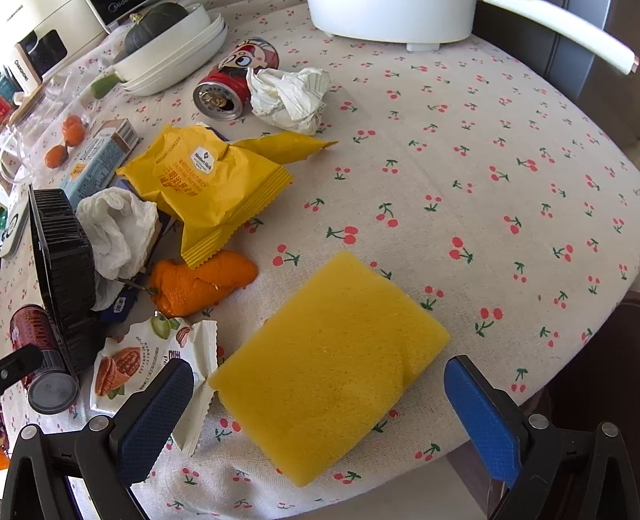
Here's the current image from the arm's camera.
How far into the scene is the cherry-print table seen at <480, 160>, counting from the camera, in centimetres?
around 15.4 centimetres
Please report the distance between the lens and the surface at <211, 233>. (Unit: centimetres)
around 13.1 centimetres
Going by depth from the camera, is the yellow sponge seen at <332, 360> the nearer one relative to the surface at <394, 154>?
yes
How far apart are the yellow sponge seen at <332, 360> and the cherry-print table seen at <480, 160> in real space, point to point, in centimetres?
around 15.6 centimetres
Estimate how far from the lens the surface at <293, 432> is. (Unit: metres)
around 0.090 metres
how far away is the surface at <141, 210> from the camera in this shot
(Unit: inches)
around 5.2 inches
